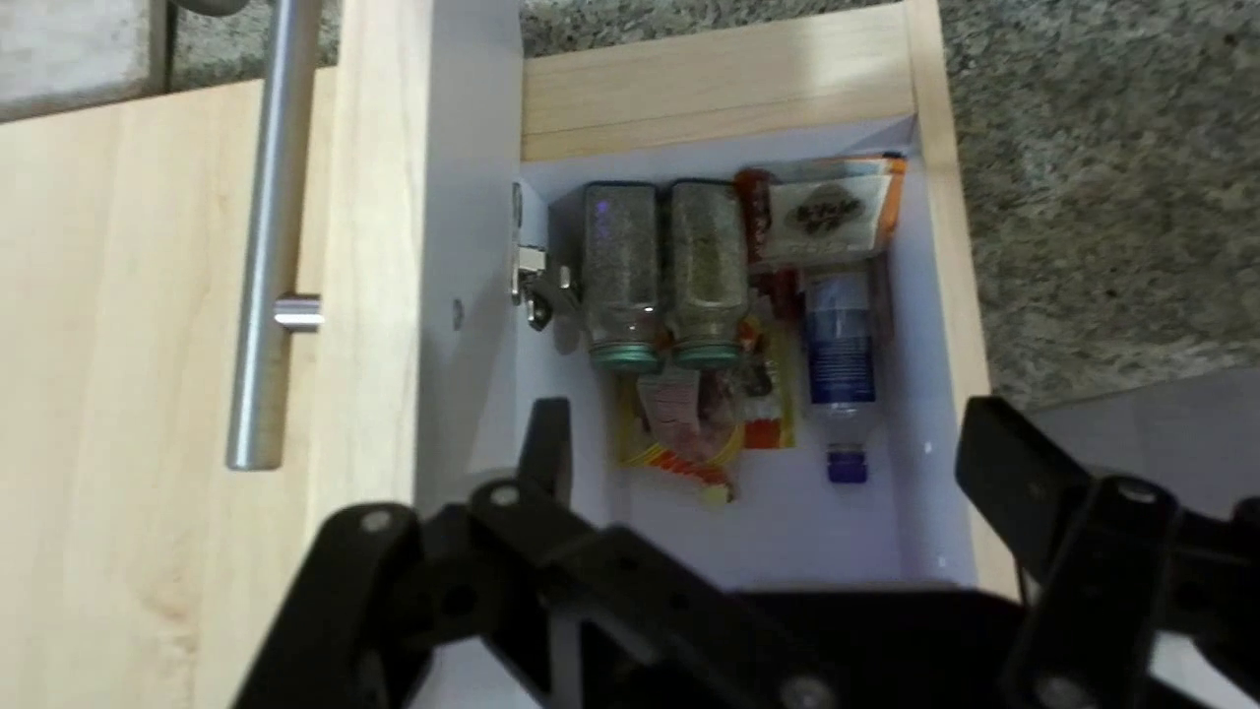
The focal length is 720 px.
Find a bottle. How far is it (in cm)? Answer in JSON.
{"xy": [842, 392], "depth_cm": 57.5}
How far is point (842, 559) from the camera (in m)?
0.596
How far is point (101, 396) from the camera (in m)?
0.427
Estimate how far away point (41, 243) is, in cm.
46.4
